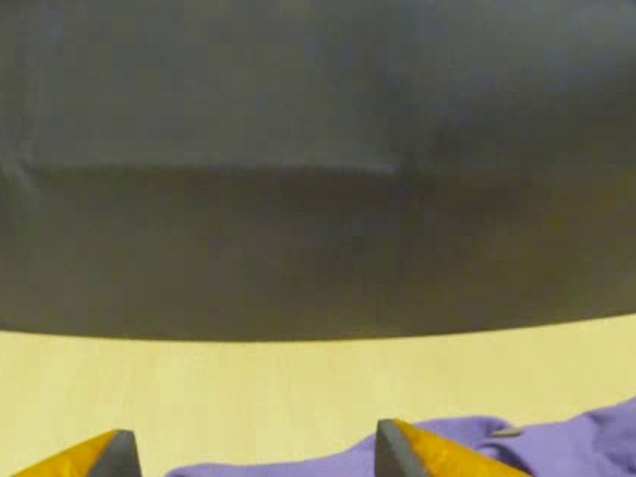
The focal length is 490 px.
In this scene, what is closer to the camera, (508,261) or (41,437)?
(41,437)

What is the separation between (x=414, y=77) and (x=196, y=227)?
223 millimetres

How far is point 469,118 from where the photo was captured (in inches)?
14.32

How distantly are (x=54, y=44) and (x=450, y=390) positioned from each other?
1.545 feet

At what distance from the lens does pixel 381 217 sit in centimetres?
39.8

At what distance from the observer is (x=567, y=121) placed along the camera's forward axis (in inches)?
14.99

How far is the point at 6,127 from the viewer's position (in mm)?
340

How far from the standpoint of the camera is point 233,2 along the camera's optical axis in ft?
1.02

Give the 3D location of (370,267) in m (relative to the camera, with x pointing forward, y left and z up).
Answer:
(0.421, -0.047, -0.029)

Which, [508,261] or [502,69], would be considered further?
[508,261]

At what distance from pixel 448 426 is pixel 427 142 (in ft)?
0.81

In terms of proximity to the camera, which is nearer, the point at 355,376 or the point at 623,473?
the point at 623,473

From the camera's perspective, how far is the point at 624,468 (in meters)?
0.27

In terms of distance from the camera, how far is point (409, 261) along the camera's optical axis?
42.2 cm

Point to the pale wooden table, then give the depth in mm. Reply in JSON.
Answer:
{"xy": [256, 382], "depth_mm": 390}

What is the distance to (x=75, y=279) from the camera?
0.40m

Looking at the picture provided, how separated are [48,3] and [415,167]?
0.34 meters

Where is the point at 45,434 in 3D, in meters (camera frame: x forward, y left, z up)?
(0.302, 0.207, -0.177)
